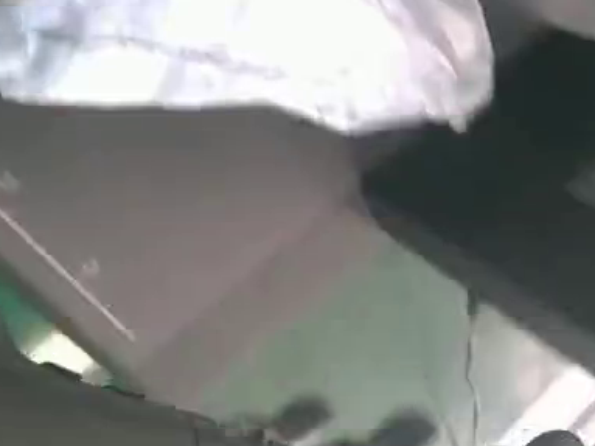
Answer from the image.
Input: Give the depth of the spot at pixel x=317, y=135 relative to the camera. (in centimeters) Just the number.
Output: 31.1
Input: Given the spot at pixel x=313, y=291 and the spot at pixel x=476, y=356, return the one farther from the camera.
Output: spot at pixel x=476, y=356
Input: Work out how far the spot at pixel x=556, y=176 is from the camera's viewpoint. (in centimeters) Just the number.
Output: 28.4
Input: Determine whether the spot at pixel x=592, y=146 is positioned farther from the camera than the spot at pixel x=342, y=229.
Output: No
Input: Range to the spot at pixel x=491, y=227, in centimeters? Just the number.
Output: 28.1
